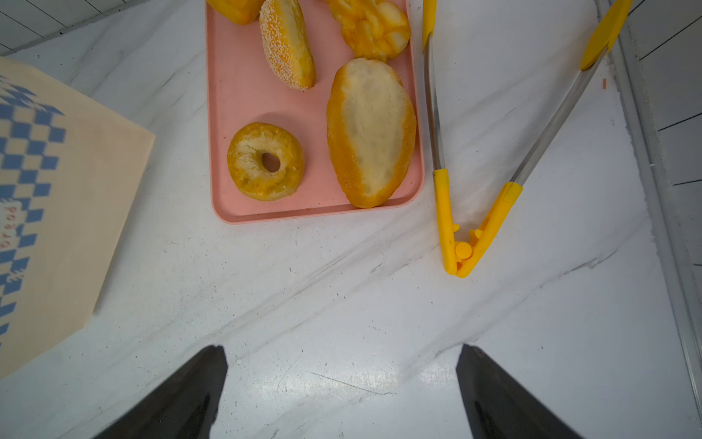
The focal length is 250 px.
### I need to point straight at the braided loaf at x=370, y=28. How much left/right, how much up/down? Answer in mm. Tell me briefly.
Shift it 30 millimetres right and 145 millimetres up.

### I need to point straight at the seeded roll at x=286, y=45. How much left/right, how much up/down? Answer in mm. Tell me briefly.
Shift it 62 millimetres left and 126 millimetres up.

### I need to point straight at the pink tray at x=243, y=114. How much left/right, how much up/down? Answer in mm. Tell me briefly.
Shift it 135 millimetres left and 59 millimetres up.

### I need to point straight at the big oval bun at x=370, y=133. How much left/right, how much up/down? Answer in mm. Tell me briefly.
Shift it 25 millimetres right and 52 millimetres up.

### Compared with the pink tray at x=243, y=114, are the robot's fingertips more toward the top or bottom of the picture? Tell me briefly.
The robot's fingertips are closer to the bottom edge than the pink tray at x=243, y=114.

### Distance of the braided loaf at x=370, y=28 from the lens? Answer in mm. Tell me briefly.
280 millimetres.

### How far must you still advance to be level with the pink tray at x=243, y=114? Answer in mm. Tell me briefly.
292 millimetres.

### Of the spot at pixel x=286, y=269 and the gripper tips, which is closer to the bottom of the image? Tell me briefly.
The gripper tips are nearer the bottom of the image than the spot at pixel x=286, y=269.

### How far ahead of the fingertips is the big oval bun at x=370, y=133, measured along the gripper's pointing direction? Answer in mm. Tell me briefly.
181 millimetres or so.

